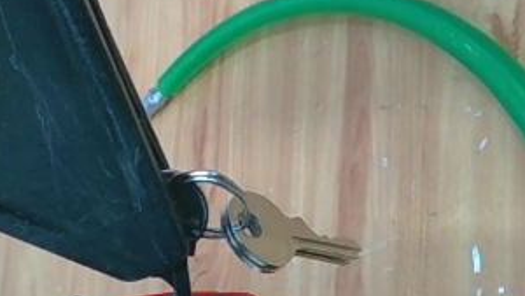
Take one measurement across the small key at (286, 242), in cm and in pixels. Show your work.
Real span ≈ 1.1 cm
Edges: (271, 272), (298, 219)
Span in pixels = √((298 - 271)² + (272 - 219)²) = 59 px
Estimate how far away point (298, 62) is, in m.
0.327
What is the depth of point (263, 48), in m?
0.348
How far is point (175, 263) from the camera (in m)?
0.126
